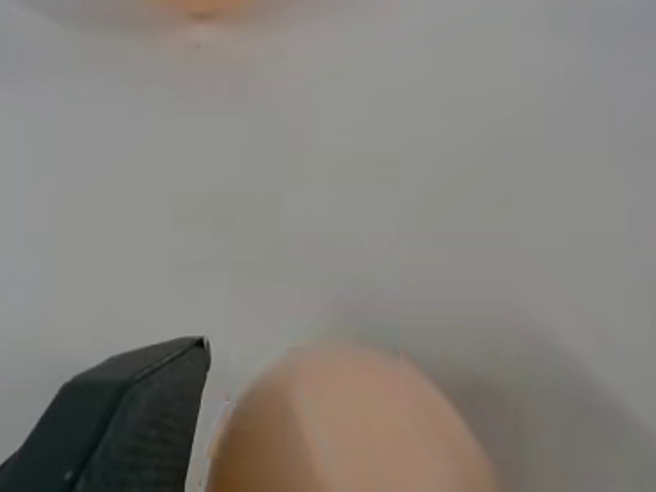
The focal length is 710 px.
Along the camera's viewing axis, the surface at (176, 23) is 19.0cm out.
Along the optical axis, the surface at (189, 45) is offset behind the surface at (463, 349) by 6.6cm.
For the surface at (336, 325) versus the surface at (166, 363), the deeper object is the surface at (336, 325).
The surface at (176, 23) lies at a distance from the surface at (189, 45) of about 1.0cm.
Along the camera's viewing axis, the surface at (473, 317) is 12.4cm out.
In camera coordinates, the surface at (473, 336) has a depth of 12.0cm.
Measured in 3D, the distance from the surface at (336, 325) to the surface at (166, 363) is 4.5cm.
